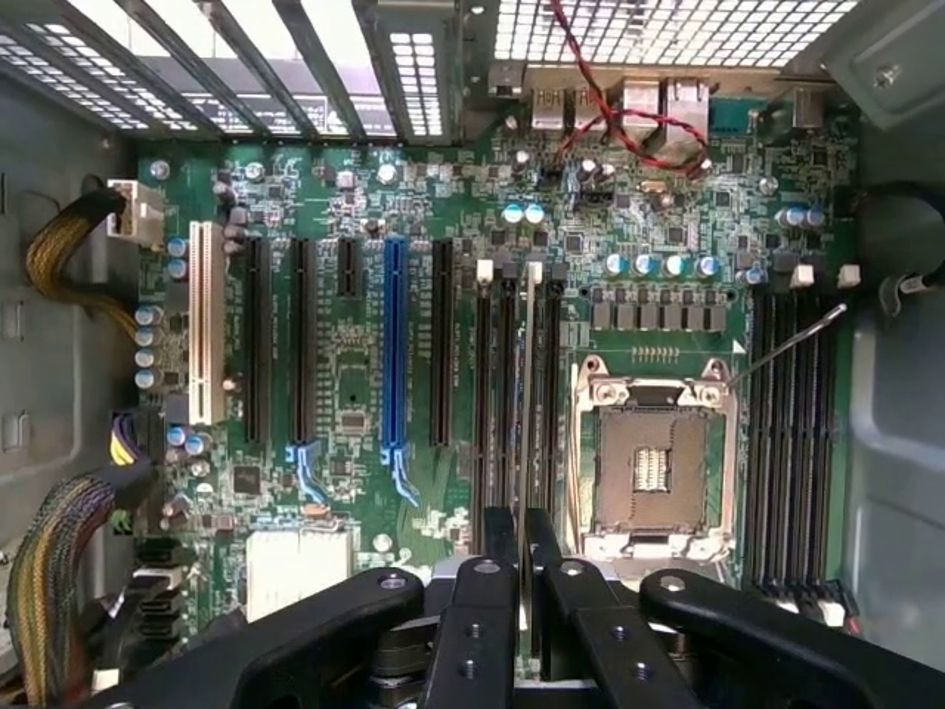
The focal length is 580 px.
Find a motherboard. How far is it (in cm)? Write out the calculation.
Location: (399, 340)
Opposite edges: (140, 391), (848, 335)
Size in pixels = sqrt((848 - 140)^2 + (391 - 335)^2) = 710 px
Physical size ≈ 32.2 cm
Depth = focal length * physical size / size in pixels = 580 * 32.2 / 710 = 26.3 cm
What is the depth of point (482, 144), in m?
0.258
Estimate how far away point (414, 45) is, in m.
0.168
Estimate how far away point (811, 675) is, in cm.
8.1
